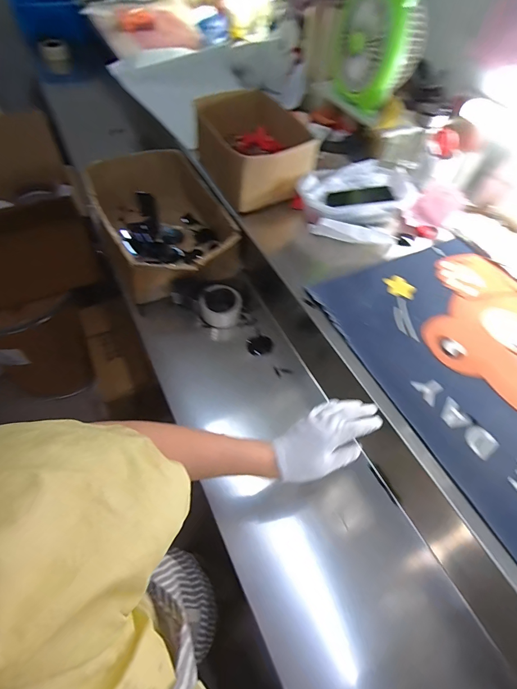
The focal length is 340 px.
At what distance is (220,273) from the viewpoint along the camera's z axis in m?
0.85

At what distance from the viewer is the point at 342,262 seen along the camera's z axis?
83.5 centimetres

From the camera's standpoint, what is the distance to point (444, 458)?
51.7 centimetres

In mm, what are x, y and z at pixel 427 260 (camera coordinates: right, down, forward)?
(383, -190, 770)

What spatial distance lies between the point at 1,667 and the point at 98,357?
111.9cm

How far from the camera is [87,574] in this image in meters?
0.14

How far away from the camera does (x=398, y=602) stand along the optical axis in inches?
31.85

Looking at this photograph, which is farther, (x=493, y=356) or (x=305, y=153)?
(x=305, y=153)

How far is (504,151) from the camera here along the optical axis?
85.8cm

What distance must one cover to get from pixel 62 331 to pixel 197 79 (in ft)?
3.37

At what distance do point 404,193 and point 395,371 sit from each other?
47.0 centimetres

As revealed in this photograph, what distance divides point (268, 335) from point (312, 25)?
97.9 cm

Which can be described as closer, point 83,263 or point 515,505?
point 515,505

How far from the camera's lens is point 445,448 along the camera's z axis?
52.3cm

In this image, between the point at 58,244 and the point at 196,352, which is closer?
the point at 196,352

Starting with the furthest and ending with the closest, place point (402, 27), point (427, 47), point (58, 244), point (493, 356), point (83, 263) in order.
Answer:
1. point (83, 263)
2. point (58, 244)
3. point (427, 47)
4. point (402, 27)
5. point (493, 356)

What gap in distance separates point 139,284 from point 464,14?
898 millimetres

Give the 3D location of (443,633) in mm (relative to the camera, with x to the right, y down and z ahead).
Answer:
(391, 610, 719)

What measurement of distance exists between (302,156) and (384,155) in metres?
0.25

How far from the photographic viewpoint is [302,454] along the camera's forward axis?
17.23 inches

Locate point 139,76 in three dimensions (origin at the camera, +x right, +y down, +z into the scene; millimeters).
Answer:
(-415, -936, 1189)

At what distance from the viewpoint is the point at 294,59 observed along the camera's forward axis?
113.2 cm

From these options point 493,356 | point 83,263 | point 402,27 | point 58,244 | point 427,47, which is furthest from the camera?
point 83,263
